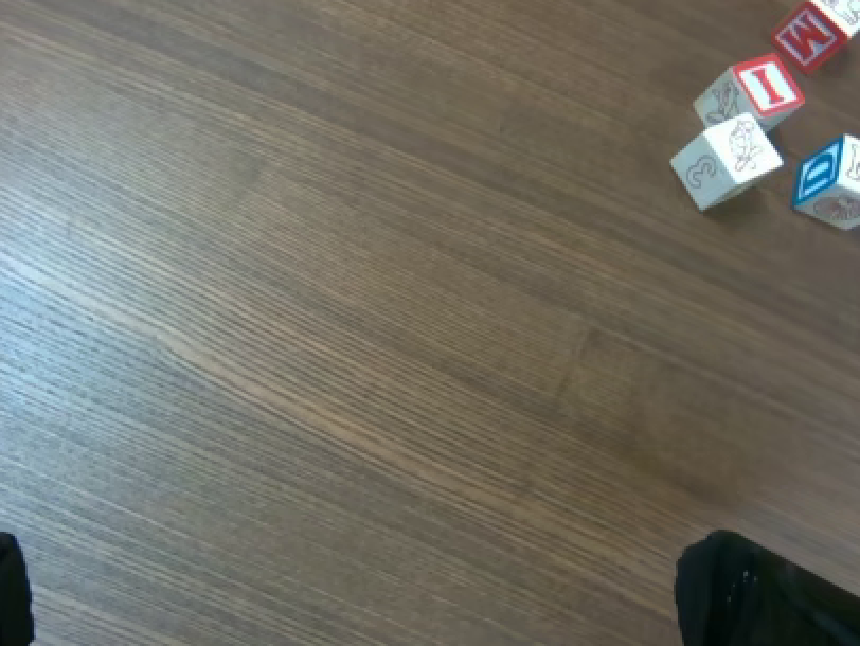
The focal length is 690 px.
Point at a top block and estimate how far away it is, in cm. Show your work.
Position in the image: (837, 9)
Endpoints: (803, 2), (842, 44)
Span in pixels = √((842 - 803)² + (44 - 2)²) = 57 px
True span ≈ 2.9 cm
Distance from the camera = focal length × true span / span in pixels = 690 × 2.9 / 57 = 35.1 cm
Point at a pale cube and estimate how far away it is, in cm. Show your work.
Position in the image: (729, 157)
Endpoints: (708, 130), (742, 189)
Span in pixels = √((742 - 708)² + (189 - 130)²) = 68 px
True span ≈ 3.1 cm
Distance from the camera = focal length × true span / span in pixels = 690 × 3.1 / 68 = 31.5 cm
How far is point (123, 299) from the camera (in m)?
0.277
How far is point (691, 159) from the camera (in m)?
0.328
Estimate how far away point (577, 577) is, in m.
0.275
